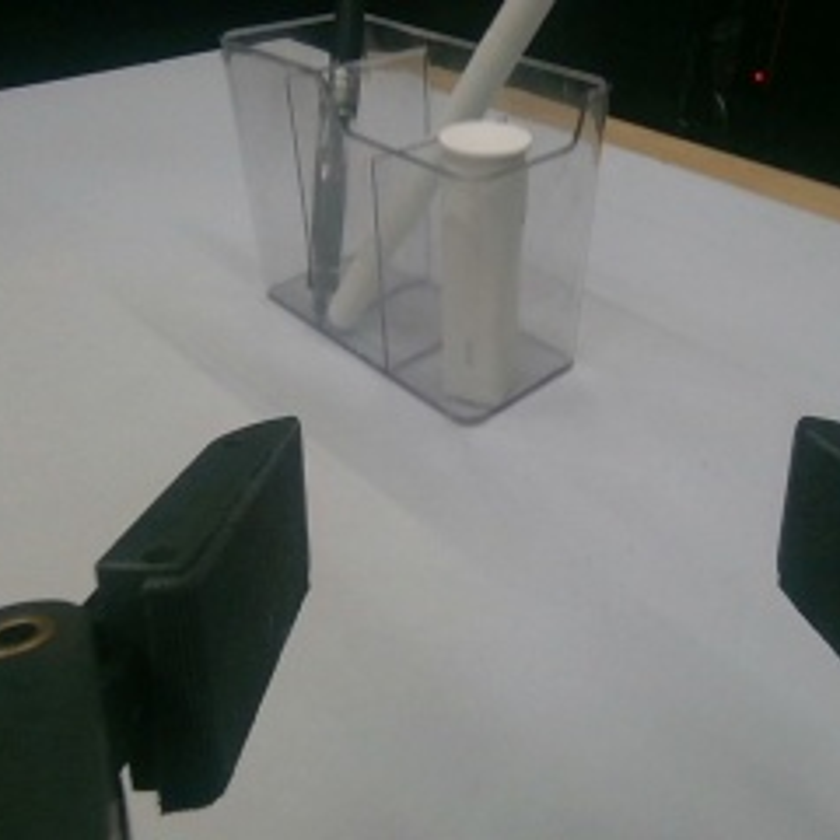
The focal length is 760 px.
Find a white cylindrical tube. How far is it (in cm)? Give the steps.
Position in the image: (484, 148)
Opposite edges: (484, 124), (484, 404)
Size in pixels = 404 - 124 = 280 px
Physical size ≈ 8.9 cm
Depth = focal length * physical size / size in pixels = 760 * 8.9 / 280 = 24.2 cm
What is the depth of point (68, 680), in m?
0.06
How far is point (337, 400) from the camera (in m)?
0.27
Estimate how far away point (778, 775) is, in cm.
16.5
